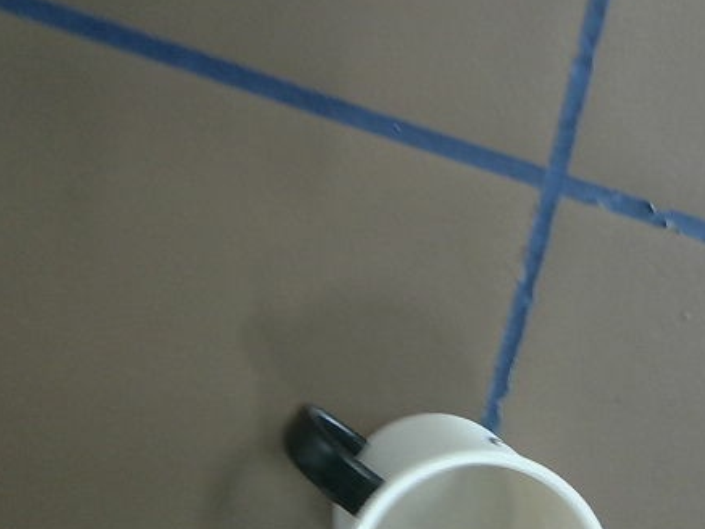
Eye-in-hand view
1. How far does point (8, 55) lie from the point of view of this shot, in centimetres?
29.9cm
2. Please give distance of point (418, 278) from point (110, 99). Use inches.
5.6in
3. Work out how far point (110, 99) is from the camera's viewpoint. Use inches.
11.9in
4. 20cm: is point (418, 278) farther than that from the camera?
yes
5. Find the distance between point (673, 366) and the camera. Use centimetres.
32.3cm
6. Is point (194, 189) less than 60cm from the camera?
yes
